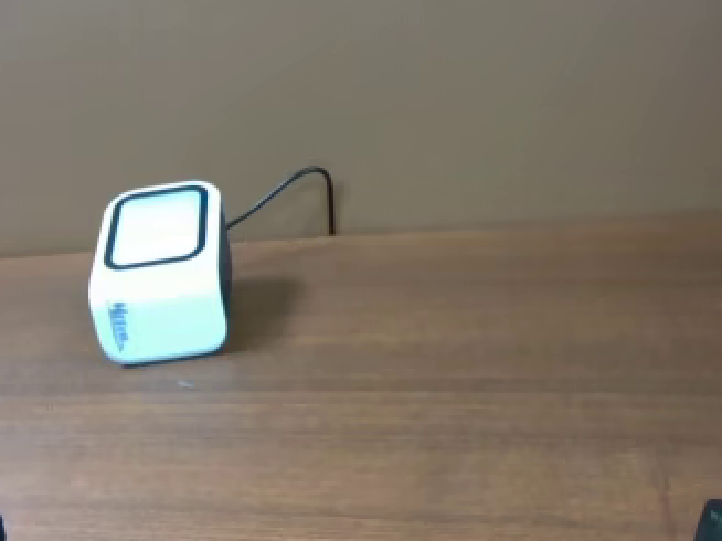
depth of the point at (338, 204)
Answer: 63.5 centimetres, roughly.
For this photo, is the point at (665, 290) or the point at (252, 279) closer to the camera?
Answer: The point at (665, 290).
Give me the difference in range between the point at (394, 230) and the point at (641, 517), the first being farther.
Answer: 31.9 centimetres behind.
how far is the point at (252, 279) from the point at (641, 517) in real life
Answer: Looks like 35.9 centimetres.
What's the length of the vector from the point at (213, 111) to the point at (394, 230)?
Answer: Close to 18.8 centimetres.
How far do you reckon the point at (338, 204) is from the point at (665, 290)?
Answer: Around 27.8 centimetres.
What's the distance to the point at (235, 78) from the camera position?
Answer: Approximately 59.3 centimetres.
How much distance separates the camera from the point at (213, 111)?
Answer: About 61.0 centimetres.
